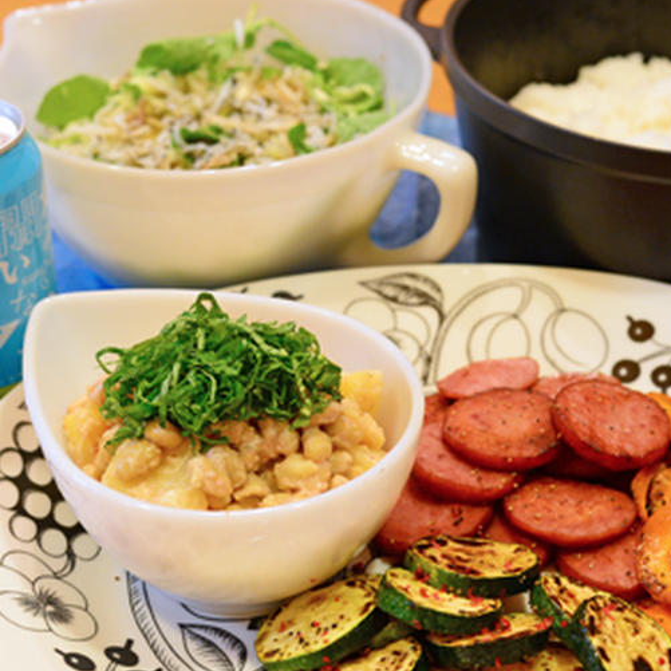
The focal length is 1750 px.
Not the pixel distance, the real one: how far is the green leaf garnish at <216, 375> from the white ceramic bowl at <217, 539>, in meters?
It comes to 0.049 m.
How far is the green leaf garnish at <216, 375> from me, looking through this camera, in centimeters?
Around 48.7 cm.
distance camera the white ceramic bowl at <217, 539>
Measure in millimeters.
464 mm, roughly.
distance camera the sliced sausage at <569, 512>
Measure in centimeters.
51.6 cm.
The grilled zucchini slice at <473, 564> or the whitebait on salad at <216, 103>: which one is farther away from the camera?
That would be the whitebait on salad.
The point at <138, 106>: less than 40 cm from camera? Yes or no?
No.
